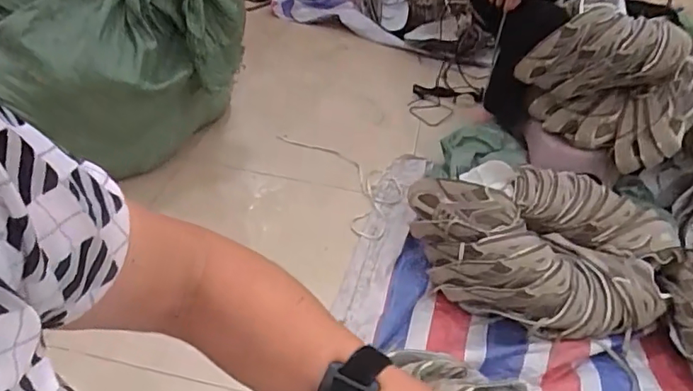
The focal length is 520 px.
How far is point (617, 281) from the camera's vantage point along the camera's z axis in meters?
0.99

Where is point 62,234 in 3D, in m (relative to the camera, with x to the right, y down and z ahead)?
(-0.134, 0.018, 0.246)

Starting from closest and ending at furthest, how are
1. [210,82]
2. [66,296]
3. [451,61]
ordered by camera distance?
[66,296] < [210,82] < [451,61]

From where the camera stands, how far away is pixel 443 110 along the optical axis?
70.05 inches

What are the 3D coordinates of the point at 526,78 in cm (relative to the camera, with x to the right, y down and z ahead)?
(42.8, -27.9, 124.2)

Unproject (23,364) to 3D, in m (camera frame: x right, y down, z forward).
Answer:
(-0.134, 0.070, 0.216)

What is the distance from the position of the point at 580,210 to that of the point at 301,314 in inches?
36.57

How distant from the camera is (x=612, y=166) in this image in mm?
1250

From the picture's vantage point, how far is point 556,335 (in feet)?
3.34

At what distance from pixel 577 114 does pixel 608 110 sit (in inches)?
3.12

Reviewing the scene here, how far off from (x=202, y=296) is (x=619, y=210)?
102.1cm

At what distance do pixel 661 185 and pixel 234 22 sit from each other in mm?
1170

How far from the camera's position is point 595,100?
48.32 inches

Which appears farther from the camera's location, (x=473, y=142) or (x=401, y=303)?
(x=473, y=142)

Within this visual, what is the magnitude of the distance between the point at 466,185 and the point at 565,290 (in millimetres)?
276

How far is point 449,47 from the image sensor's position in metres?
1.96

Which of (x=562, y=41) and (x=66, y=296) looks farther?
(x=562, y=41)

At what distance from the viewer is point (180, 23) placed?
1165 millimetres

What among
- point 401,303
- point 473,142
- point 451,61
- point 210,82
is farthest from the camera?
point 451,61

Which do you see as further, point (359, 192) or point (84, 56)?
point (359, 192)

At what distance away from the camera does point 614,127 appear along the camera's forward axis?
1.20 meters

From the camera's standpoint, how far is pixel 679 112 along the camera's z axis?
1.14m

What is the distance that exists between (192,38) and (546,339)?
0.99 meters
